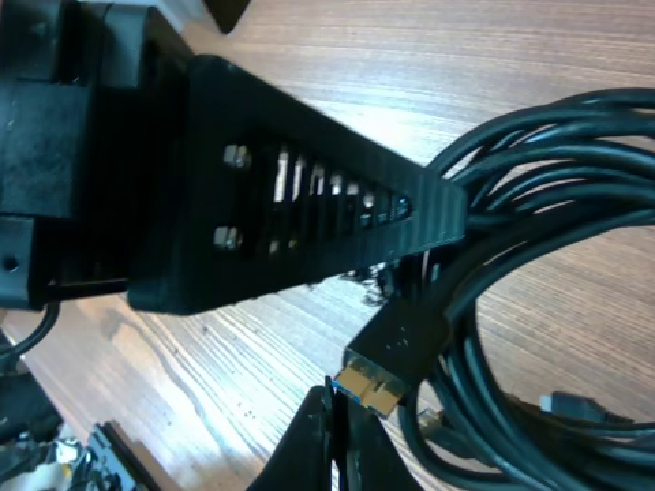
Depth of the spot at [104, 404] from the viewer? 60.9 centimetres
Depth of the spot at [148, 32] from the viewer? 9.6 centimetres
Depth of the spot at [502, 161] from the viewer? 12.8 centimetres
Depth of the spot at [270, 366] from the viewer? 47.0 centimetres
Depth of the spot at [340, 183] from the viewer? 12.0 centimetres
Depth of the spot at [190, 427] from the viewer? 51.3 centimetres
